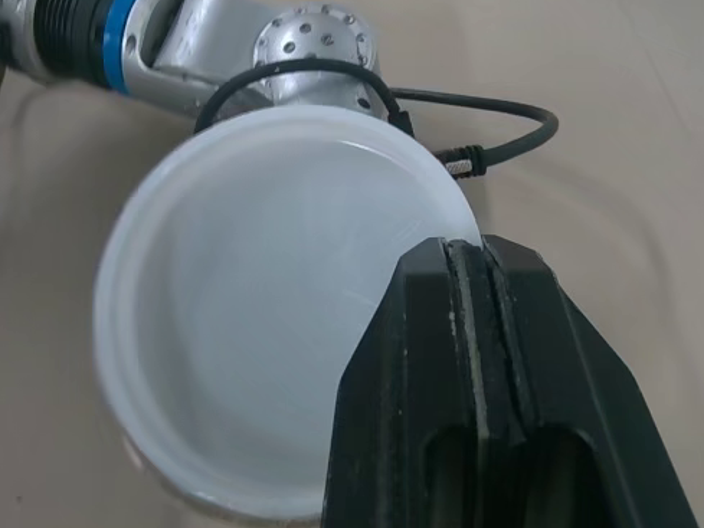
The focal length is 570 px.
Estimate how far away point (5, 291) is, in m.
0.280
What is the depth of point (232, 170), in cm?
10.6
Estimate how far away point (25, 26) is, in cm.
24.2
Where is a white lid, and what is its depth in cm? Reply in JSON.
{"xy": [252, 253], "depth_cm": 10.7}
